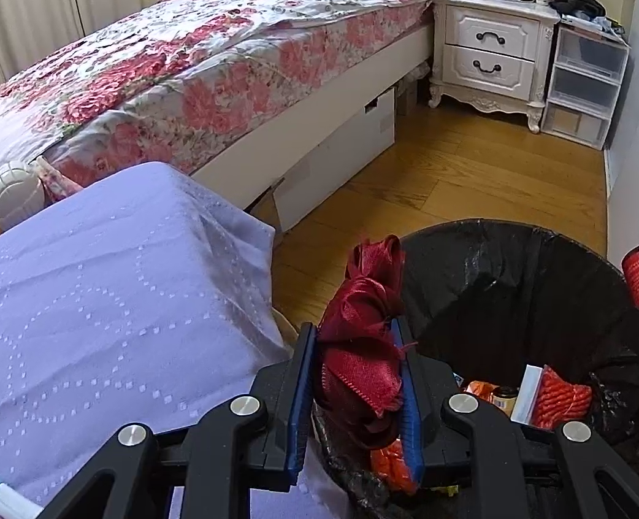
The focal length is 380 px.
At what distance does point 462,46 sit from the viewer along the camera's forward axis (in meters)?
1.348

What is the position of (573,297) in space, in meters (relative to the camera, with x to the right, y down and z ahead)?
(0.229, 0.037, 0.285)

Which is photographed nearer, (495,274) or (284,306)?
(495,274)

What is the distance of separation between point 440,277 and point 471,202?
0.976 meters

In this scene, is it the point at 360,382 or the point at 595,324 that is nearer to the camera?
the point at 360,382

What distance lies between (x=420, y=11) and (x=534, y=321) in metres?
1.414

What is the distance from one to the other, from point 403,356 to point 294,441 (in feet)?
0.130

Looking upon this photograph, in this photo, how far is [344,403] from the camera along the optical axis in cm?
9.9

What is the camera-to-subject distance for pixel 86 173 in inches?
19.70

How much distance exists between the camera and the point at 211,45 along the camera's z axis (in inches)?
25.48

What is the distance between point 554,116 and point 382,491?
1.736 meters

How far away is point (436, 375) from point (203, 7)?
1551mm

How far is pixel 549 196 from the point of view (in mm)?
1148

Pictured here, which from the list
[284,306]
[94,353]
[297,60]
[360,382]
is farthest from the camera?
[284,306]

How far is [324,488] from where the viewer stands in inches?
5.22

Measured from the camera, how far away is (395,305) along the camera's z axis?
11.6cm

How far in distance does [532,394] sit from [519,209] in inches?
40.49

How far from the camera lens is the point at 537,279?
30.1cm

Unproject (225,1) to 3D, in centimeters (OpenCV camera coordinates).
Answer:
(-39.6, -100.7, 120.3)

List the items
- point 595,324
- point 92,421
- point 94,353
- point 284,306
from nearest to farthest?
point 92,421 < point 94,353 < point 595,324 < point 284,306

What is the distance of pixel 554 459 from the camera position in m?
0.059

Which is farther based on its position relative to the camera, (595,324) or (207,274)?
(595,324)

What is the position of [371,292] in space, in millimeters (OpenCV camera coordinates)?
(16, 11, 118)
